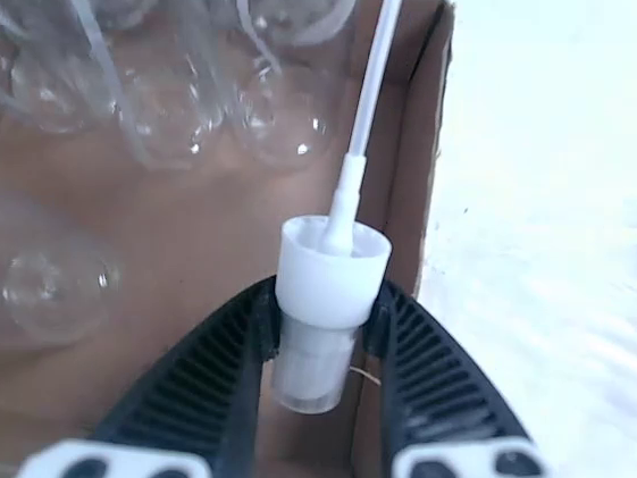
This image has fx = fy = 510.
Can you estimate how far the point at (563, 332) is from the point at (301, 127) (centimetres)?
13.5
If I drew a straight line from the point at (201, 120) to the point at (502, 110), how long would it be (centimetres)?
12.9
Which is at a greater distance from the camera, the point at (502, 110) or the point at (390, 362)?
point at (502, 110)
dist the point at (275, 231) to the point at (390, 362) (centimetres)?
11.0
Need depth of the point at (201, 120) from the camera. (Unit: centimetres)
21.6
Distance of the point at (563, 332) from the lens (centimetres)?
20.0
